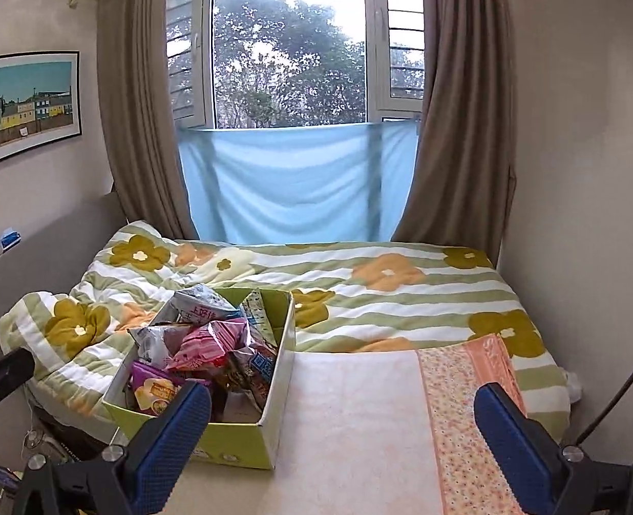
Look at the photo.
> Tell me the distance from the viewpoint to point (178, 500).
A) 0.56 meters
B) 0.32 meters
B
> How far is point (449, 201) from me, looking through this camera?
A) 1.48 meters
B) 3.07 meters
A
> Is it the case that point (167, 195) lies farther from the camera than point (409, 503)?
A) Yes
B) No
A
> Which one is less deep in the scene, point (493, 205) or point (124, 354)?
A) point (124, 354)
B) point (493, 205)
A
> What depth does the camera see point (311, 266) at?
A) 1.35 meters
B) 0.71 meters
C) 2.56 meters
A
> Report the point-to-point distance between point (449, 201) and point (178, 500).
A) 2.65 meters
B) 4.42 meters
C) 1.59 meters
D) 7.37 meters
C
